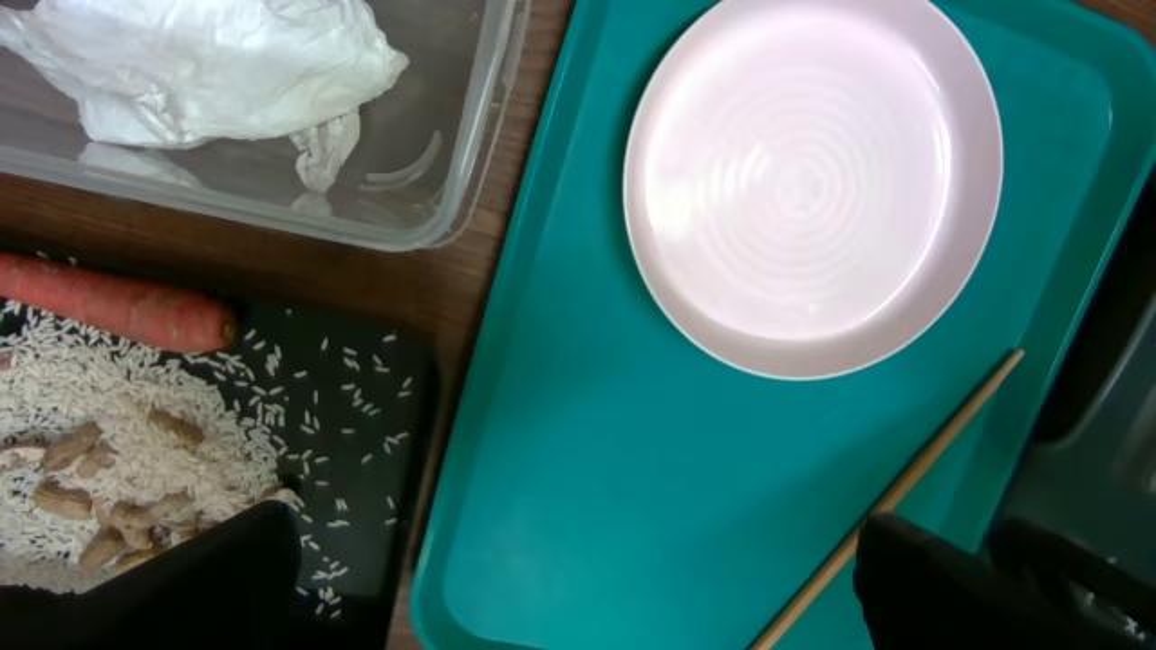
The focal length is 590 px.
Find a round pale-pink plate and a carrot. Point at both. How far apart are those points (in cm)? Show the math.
Round pale-pink plate: at (813, 181), depth ≈ 28.9 cm
Carrot: at (163, 316), depth ≈ 24.4 cm
Offset in the image plane ≈ 29.8 cm
Depth offset = 28.9 − 24.4 = 4.5 cm
Distance = √(offset in the image plane² + depth offset²) = √(29.8² + 4.5²) = 30.1 cm
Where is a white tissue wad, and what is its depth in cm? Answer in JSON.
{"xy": [183, 73], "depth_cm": 21.8}
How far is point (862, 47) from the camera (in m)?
0.276
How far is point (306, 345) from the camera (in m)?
0.278
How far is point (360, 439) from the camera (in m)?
0.290
